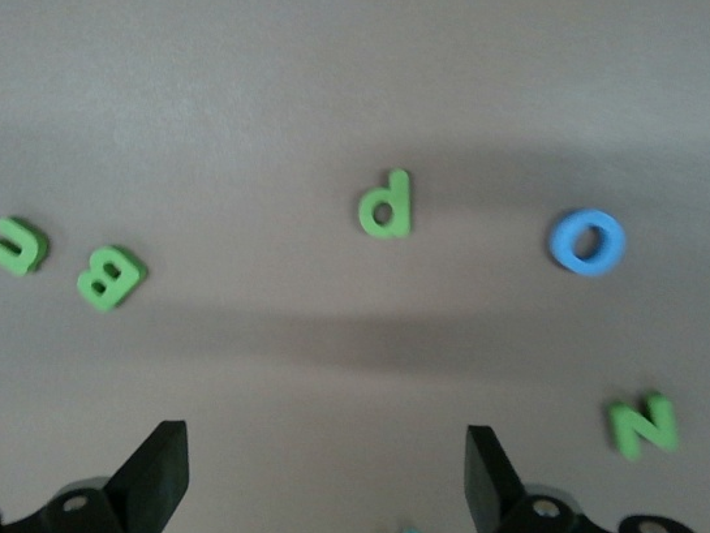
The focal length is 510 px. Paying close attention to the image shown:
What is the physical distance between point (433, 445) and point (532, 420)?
5.8 centimetres

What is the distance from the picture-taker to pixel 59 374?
11.03 inches

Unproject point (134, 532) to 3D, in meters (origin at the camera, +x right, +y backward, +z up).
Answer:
(-0.051, -0.118, -0.062)

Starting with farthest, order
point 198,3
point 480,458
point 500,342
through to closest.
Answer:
point 500,342
point 198,3
point 480,458

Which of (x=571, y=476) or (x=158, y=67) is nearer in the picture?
(x=158, y=67)

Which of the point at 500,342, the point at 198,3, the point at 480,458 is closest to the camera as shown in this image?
the point at 480,458

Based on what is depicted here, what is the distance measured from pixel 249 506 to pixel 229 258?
15.0 cm

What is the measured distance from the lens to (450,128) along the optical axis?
25.1 centimetres

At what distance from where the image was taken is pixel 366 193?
25.8cm

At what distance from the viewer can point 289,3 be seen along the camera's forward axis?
237 mm

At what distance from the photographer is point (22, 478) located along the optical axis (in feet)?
0.969

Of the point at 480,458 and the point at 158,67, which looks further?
the point at 158,67

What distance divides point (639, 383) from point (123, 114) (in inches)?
12.28

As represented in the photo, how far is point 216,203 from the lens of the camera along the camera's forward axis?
25.9 cm

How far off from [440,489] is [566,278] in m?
0.143

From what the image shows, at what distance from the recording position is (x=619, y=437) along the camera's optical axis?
285 millimetres

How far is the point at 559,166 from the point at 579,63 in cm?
5.0

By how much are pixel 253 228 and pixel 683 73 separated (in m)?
0.228

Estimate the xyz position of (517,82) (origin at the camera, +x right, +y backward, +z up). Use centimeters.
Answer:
(8.0, -24.6, 9.0)

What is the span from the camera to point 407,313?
273 mm

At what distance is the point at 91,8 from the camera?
0.779 ft

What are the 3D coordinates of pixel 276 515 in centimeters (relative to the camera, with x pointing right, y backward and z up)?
(-4.7, -30.2, -14.8)
